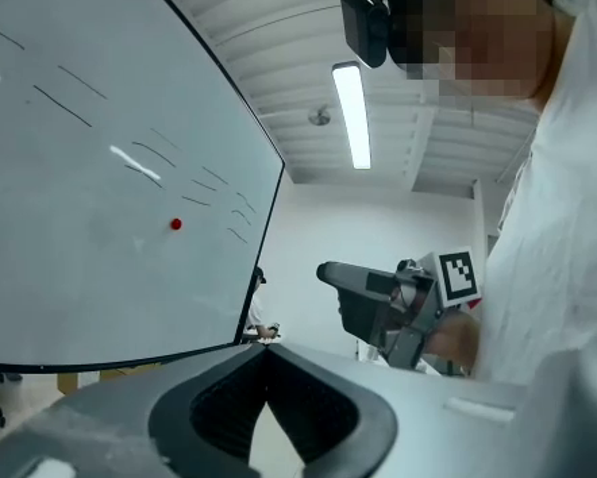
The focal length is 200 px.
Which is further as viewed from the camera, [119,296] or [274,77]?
[274,77]

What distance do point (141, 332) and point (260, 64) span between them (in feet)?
7.270

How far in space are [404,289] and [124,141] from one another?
476mm

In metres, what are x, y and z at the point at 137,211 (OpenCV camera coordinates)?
(-0.303, -0.053, 0.308)

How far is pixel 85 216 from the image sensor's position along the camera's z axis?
0.215 meters

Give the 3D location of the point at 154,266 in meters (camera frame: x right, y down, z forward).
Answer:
(-0.301, 0.061, 0.361)

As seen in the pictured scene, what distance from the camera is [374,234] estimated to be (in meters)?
3.025

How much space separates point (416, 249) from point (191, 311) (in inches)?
122.51

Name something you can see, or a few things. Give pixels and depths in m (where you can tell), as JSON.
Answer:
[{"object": "whiteboard", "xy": [26, 201]}, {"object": "small red magnet", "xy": [176, 226], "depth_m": 0.404}]

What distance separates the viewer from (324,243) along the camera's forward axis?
10.055ft

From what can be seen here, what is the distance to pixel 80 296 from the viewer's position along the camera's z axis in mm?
214

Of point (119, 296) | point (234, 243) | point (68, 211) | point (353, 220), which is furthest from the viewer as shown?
point (353, 220)

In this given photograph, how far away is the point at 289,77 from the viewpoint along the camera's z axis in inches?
66.34

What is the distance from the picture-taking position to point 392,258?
2.878 meters

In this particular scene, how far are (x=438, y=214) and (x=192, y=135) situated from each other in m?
3.530

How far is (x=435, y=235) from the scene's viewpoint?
2877 millimetres

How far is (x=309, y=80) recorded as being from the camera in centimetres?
170.1

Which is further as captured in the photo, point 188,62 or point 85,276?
point 188,62
